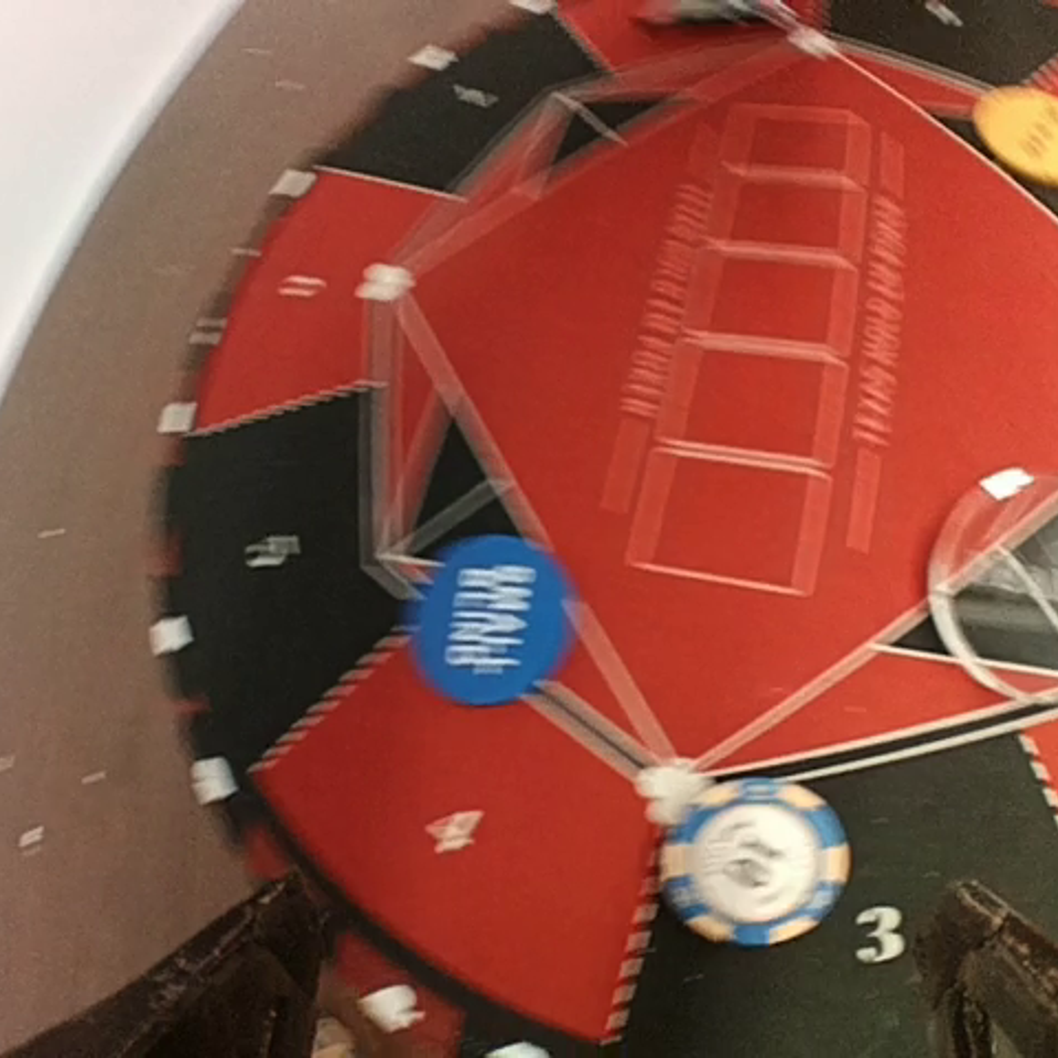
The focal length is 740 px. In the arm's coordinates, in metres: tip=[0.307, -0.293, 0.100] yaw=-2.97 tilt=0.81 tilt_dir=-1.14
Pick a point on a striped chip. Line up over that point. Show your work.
Striped chip: pixel (757, 862)
Where the gripper would land: (701, 885)
Gap right in the image ~ 0.013 m
Gap up in the image ~ 0.005 m
Image right, in the arm's axes = (cos(yaw), sin(yaw)) = (cos(-2.97), sin(-2.97)) = (-0.985, -0.171)
Image up, in the arm's axes = (-sin(yaw), cos(yaw)) = (0.171, -0.985)
Move = gap right * image right + gap up * image up = 0.013 * (-0.985, -0.171) + 0.005 * (0.171, -0.985) = (-0.012, -0.007) m
Goal = tip + move = (0.307, -0.293) + (-0.012, -0.007) = (0.295, -0.300) m
Distance to move = sqrt((-0.012)**2 + (-0.007)**2) = 0.014 m
Already lined up (within 0.02 m)? 0.014 < 0.02, so yes
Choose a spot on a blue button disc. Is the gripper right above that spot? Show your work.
Blue button disc: pixel (494, 620)
Where the gripper would land: (701, 885)
Gap right in the image ~ -0.058 m
Gap up in the image ~ 0.069 m
Image right, in the arm's axes = (cos(yaw), sin(yaw)) = (cos(-2.97), sin(-2.97)) = (-0.985, -0.171)
Image up, in the arm's axes = (-sin(yaw), cos(yaw)) = (0.171, -0.985)
Move = gap right * image right + gap up * image up = -0.058 * (-0.985, -0.171) + 0.069 * (0.171, -0.985) = (0.069, -0.058) m
Goal = tip + move = (0.307, -0.293) + (0.069, -0.058) = (0.376, -0.351) m
Distance to move = sqrt(0.069**2 + (-0.058)**2) = 0.090 m
Lined up (within 0.02 m)? 0.090 >= 0.02, so no
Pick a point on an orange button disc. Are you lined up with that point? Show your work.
Orange button disc: pixel (1039, 133)
Where the gripper would land: (701, 885)
Gap right in the image ~ 0.135 m
Gap up in the image ~ 0.234 m
Image right, in the arm's axes = (cos(yaw), sin(yaw)) = (cos(-2.97), sin(-2.97)) = (-0.985, -0.171)
Image up, in the arm's axes = (-sin(yaw), cos(yaw)) = (0.171, -0.985)
Move = gap right * image right + gap up * image up = 0.135 * (-0.985, -0.171) + 0.234 * (0.171, -0.985) = (-0.093, -0.254) m
Goal = tip + move = (0.307, -0.293) + (-0.093, -0.254) = (0.214, -0.547) m
Distance to move = sqrt((-0.093)**2 + (-0.254)**2) = 0.270 m
Lined up (within 0.02 m)? 0.270 >= 0.02, so no
